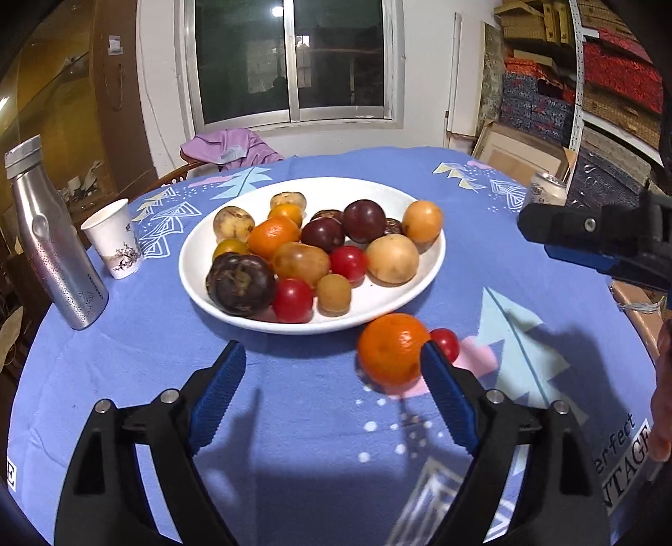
I'd like the distance from the camera to the spot at (486,258). In mm, please. A rough figure will do. Don't use digits. -> two hundred fifty-three millimetres
50 millimetres: is the spot at (314,471) farther than that from the camera? -> yes
Tell me how far into the scene the spot at (280,286) sits, measured from the camera. In mm, please. A rough figure will do. Don't use digits. -> one hundred sixty-nine millimetres
Could you check which is nearer to the camera, the spot at (136,222) or the spot at (439,252)? -> the spot at (439,252)
Judging by depth only, is the spot at (377,274) nearer to the viewer than the spot at (255,434)? -> no
